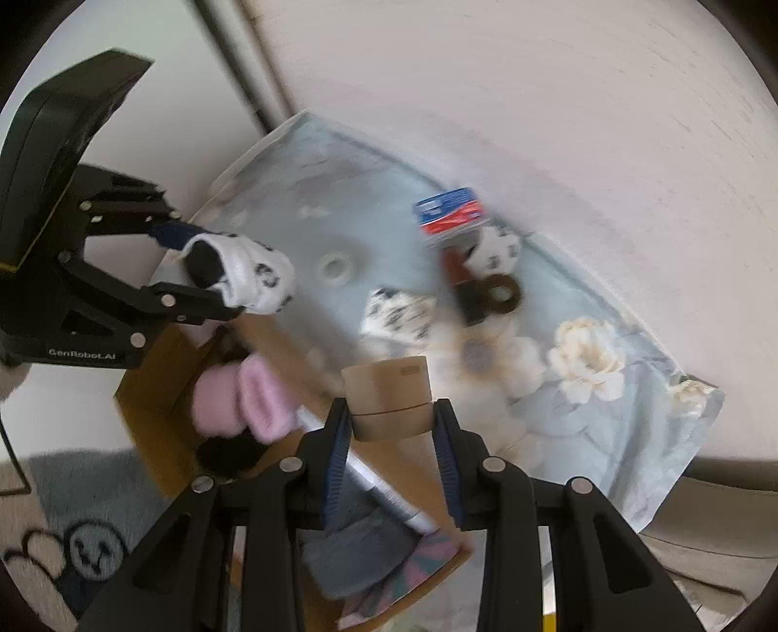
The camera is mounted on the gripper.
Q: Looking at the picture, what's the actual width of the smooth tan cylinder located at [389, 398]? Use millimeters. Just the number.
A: 31
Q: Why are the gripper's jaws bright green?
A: They aren't green; they're black.
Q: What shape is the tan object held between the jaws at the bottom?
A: A short cylinder
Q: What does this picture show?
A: Two black grippers, one holding a tan object and the other a white and black item, are over a flowered cloth with small items on it, beside an open box of soft cloth items.
